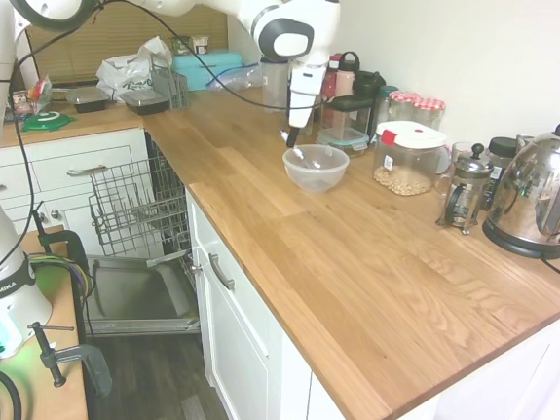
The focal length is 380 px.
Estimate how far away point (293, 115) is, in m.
0.82
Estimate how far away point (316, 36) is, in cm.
74.6
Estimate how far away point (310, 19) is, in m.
0.72
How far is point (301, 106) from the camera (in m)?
0.80
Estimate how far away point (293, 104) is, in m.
0.80
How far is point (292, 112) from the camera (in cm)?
81.2
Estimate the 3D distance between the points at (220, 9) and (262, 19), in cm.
10.4
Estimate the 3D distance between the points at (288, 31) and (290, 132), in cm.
24.9
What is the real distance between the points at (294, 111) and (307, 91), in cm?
5.1
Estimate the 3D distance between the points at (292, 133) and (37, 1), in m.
0.56
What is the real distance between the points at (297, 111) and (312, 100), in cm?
3.8
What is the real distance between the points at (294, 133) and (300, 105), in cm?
10.6
